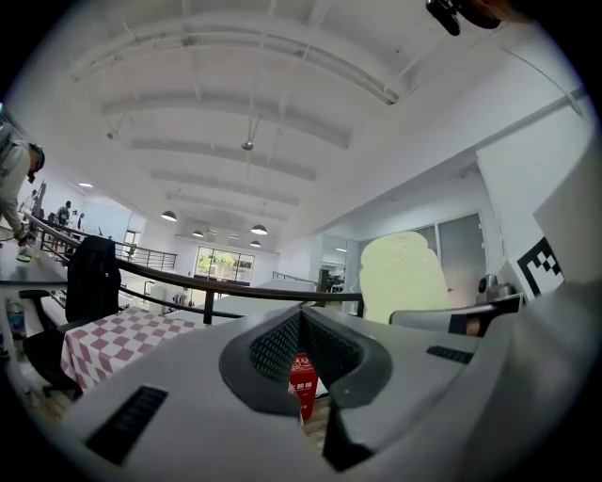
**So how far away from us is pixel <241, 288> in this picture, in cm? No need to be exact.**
95 centimeters

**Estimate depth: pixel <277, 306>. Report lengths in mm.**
2313 millimeters

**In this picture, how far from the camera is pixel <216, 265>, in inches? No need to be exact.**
245 inches

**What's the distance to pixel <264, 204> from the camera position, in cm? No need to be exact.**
505 centimeters

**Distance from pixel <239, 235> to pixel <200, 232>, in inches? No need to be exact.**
74 inches

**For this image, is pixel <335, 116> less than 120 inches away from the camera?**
yes

